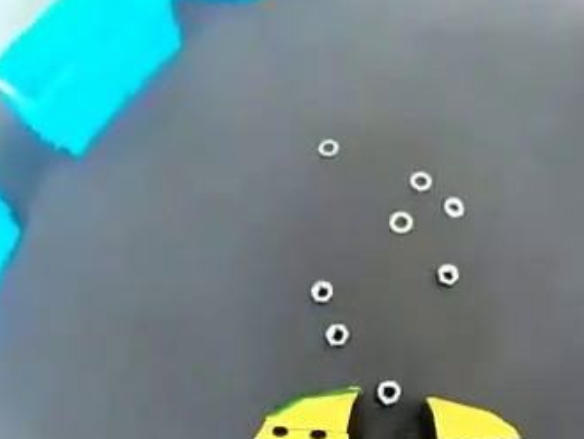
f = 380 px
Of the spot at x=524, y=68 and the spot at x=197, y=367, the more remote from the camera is the spot at x=524, y=68.
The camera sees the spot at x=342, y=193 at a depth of 16.8 centimeters.
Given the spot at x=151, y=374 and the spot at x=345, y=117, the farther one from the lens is the spot at x=345, y=117.
